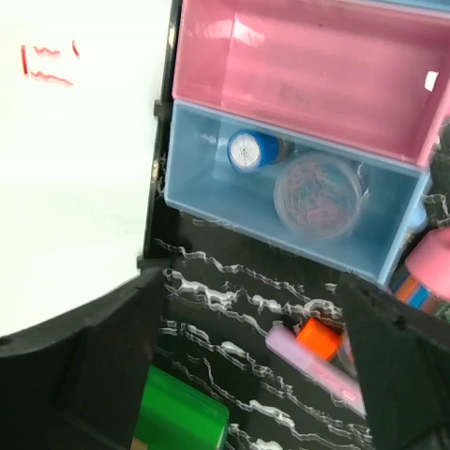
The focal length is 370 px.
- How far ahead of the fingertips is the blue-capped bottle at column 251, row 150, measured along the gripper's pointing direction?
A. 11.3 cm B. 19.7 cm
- A
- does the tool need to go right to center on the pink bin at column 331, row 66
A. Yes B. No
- A
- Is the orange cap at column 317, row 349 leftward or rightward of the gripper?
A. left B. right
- B
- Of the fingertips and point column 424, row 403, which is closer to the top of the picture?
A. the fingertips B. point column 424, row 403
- A
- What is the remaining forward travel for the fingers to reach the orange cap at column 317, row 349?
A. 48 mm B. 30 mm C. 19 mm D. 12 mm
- A
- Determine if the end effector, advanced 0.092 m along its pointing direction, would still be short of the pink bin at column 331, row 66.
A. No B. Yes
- B
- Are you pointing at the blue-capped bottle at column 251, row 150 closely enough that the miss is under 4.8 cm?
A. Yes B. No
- A
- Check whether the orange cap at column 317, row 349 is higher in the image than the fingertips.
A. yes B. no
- B
